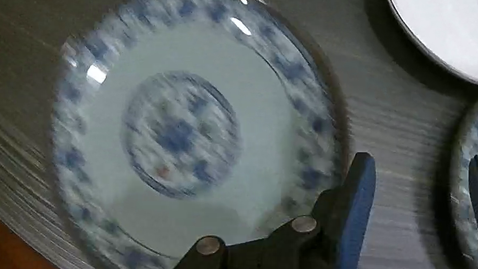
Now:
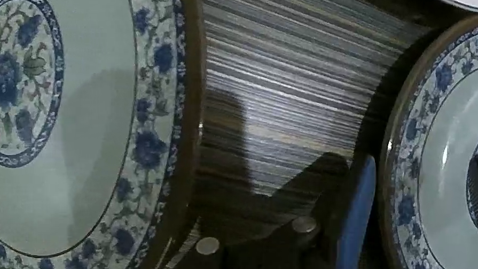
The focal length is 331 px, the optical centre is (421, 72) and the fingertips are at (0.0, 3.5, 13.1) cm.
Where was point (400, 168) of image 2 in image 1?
[464, 188]
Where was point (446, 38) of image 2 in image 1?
out of view
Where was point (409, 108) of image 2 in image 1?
[462, 151]
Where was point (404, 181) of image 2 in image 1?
[465, 196]
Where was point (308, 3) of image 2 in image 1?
[389, 90]
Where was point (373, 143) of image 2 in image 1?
[440, 174]
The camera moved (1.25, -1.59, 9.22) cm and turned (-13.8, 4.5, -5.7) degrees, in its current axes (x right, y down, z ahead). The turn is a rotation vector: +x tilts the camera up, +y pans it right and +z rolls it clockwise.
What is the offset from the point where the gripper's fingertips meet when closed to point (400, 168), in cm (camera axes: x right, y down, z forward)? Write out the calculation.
Same point in image 1: (464, 188)
Lens distortion: small
Without the rotation = (464, 188) rotated by (13.8, -4.5, 5.7) degrees = (429, 106)
Shift in y = 106 - 168 = -62 px
Pixels from centre = 106 - 72 = 34 px
Depth = (focal length × move down - pixels from centre × move ahead) / shift = (331 × (-1.59) - 34 × 9.22) / (-62) = (-526.29 - 313.48) / (-62) = -839.77 / (-62) = 13.5 cm
Right of the camera ≈ -0.9 cm
Down from the camera ≈ 4.1 cm
From the fingertips = (right, down, depth) - fingertips = (-0.9, 4.1, 13.5) - (0.0, 3.5, 13.1) = (-0.9, 0.6, 0.4) cm
If I closed now, would that point be between the fingertips? yes
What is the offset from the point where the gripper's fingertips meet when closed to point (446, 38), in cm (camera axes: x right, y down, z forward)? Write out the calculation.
Same point in image 1: out of view, so can't triangulate
Estimated depth ≈ 15.2 cm
Right of the camera = (x - centre x) × depth / focal length = (446 - 421) × 15.2 / 331 = 1.1 cm
Down from the camera = (y - centre y) × depth / focal length = (38 - 72) × 15.2 / 331 = -1.6 cm
From the fingertips = (right, down, depth) - fingertips = (1.1, -1.6, 15.2) - (0.0, 3.5, 13.1) = (1.1, -5.1, 2.1) cm
If I closed now, would that point be between the fingertips? no
